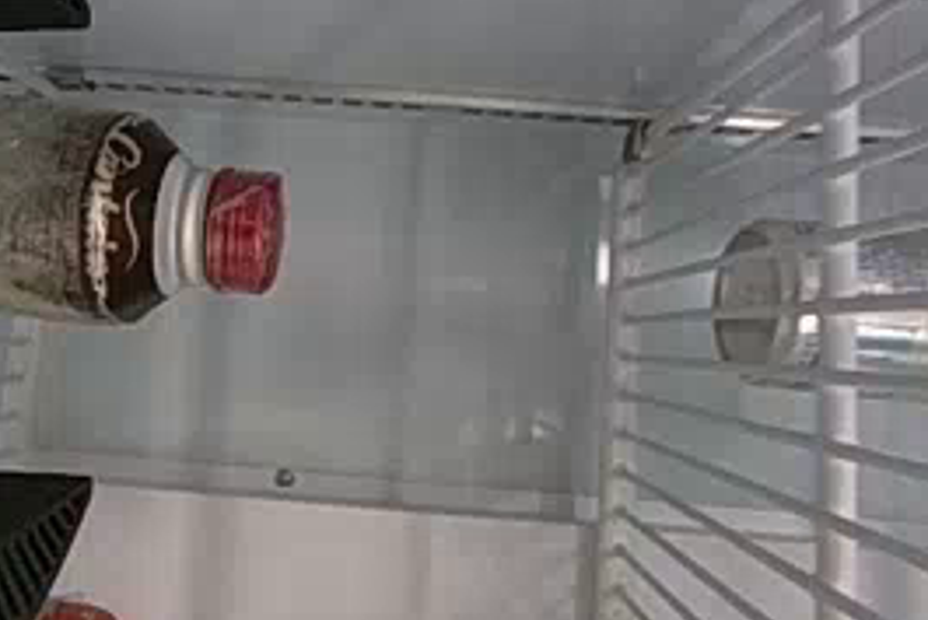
**Question:** Next: overall length of the red cap at 243,211.
Options: 6 centimetres | 21 centimetres | 4 centimetres | 12 centimetres
**Answer:** 4 centimetres

**Question:** Verify: width of the red cap at 243,211 > 1 centimetre?
Options: No | Yes
**Answer:** Yes

**Question:** please estimate depth for the red cap at 243,211
Options: 93 centimetres | 22 centimetres | 45 centimetres
**Answer:** 22 centimetres

